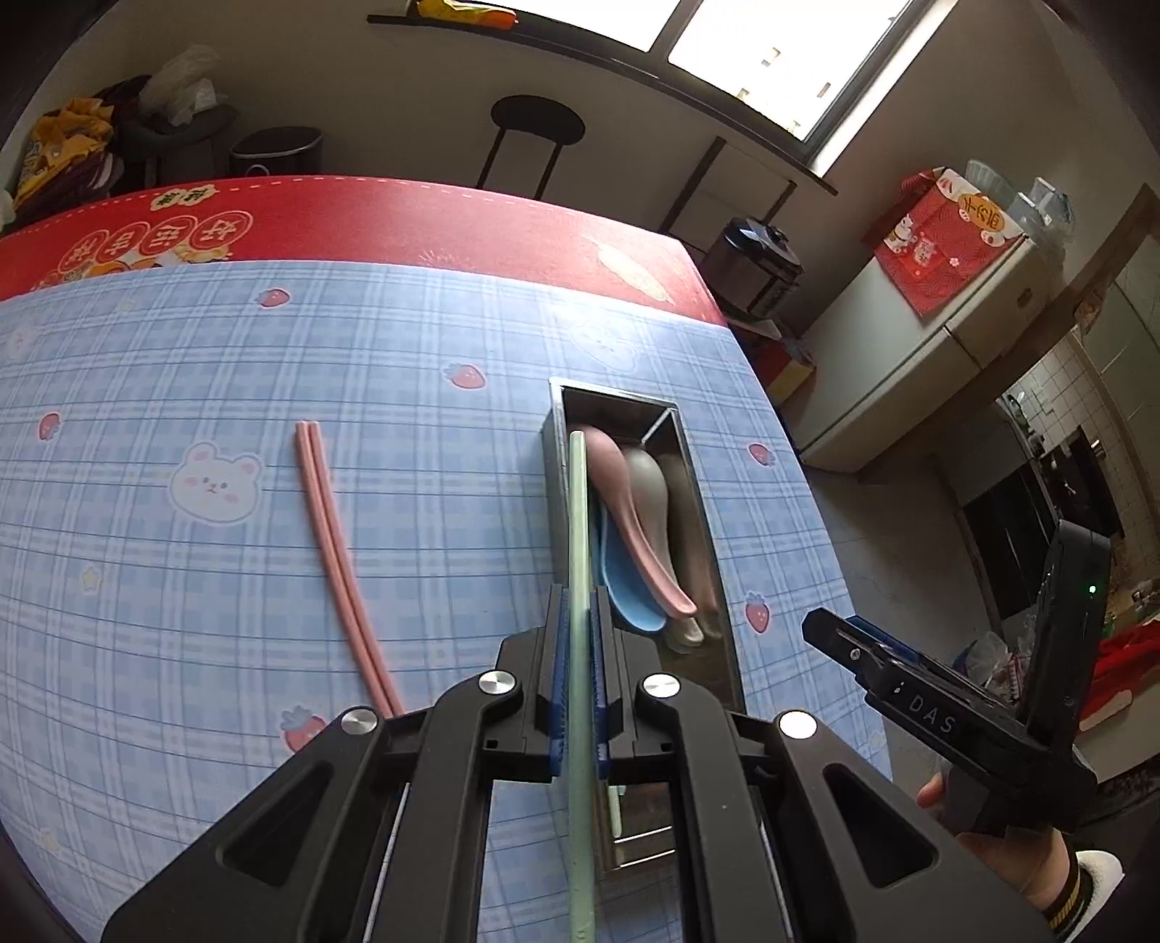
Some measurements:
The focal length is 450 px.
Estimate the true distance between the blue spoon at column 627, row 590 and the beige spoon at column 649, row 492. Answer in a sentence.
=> It's about 6.8 cm.
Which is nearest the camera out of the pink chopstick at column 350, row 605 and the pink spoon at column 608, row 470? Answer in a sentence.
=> The pink chopstick is closer.
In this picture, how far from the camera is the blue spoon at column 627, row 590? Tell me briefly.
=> About 25.1 cm.
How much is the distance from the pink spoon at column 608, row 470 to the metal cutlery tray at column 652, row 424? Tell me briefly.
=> Best guess: 7.1 cm.
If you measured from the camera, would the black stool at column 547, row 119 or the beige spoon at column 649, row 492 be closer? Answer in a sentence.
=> That's the beige spoon.
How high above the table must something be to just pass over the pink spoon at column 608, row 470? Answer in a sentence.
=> It reaches 3.1 cm.
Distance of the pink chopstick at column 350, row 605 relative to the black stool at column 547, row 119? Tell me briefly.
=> Straight line: 116.5 cm.
